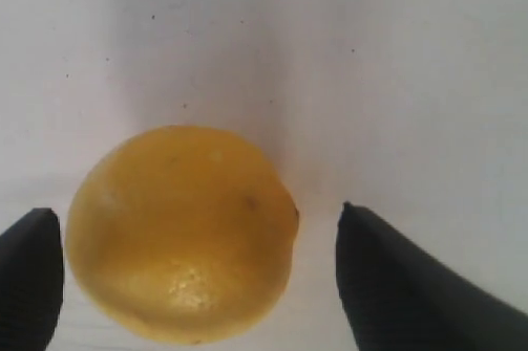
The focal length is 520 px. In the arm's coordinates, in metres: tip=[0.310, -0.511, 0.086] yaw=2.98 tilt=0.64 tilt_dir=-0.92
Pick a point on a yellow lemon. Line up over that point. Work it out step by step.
Yellow lemon: pixel (183, 236)
Spot straight below the gripper: (199, 244)
Gap right in the image ≈ 0.000 m
Gap up in the image ≈ 0.003 m
Image right, in the arm's axes = (cos(yaw), sin(yaw)) = (cos(2.98), sin(2.98)) = (-0.987, 0.161)
Image up, in the arm's axes = (-sin(yaw), cos(yaw)) = (-0.161, -0.987)
Move = gap right × image right + gap up × image up = 0.000 × (-0.987, 0.161) + 0.003 × (-0.161, -0.987) = (0.000, -0.003) m
New position = tip + move = (0.310, -0.511) + (0.000, -0.003) = (0.310, -0.514) m
Length of the move = √(0.000² + (-0.003)²) = 0.003 m
Already lined up (within 0.02 m)? 0.003 < 0.02, so yes
